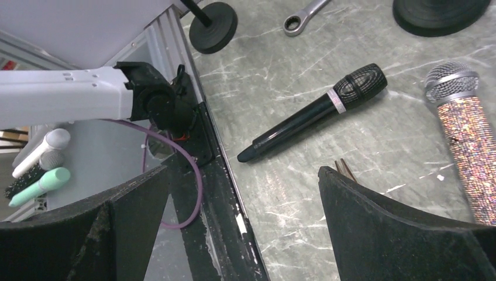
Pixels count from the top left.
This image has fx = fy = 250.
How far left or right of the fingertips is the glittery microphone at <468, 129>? 23.5 centimeters to the right, more or less.
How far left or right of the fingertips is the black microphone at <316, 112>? 9.4 centimeters to the right, more or less.
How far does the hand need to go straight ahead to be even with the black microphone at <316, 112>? 17.5 centimeters more.
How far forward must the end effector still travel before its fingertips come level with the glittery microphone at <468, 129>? 9.8 centimeters or so.
